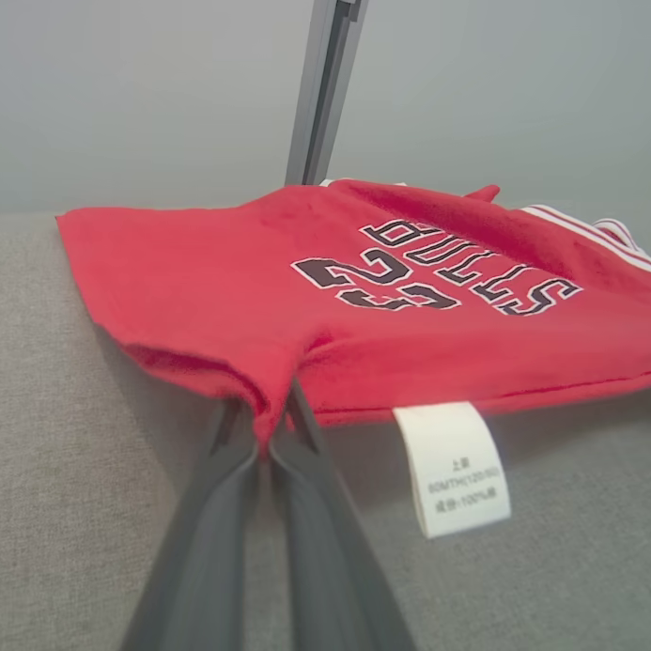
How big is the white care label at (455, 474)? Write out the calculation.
Real span ≈ 3.1 cm
Opposite edges: (440, 404), (468, 528)
Apparent span = √((468 − 440)² + (528 − 404)²) = 127 px
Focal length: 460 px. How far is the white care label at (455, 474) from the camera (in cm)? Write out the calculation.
Distance from the camera = focal length × real span / apparent span = 460 × 3.1 / 127 = 11.2 cm
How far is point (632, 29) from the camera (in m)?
0.659
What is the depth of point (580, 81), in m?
0.696
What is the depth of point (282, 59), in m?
0.568
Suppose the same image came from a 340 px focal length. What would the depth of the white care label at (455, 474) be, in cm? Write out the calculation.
Distance from the camera = focal length × real span / apparent span = 340 × 3.1 / 127 = 8.3 cm
